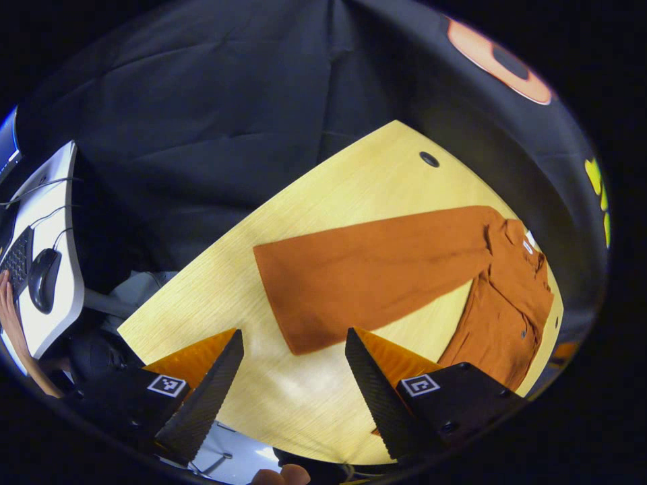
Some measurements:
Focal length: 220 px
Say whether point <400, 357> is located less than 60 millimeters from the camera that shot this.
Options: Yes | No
No
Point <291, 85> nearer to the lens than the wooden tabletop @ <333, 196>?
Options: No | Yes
No
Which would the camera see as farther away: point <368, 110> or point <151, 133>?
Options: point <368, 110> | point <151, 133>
point <368, 110>
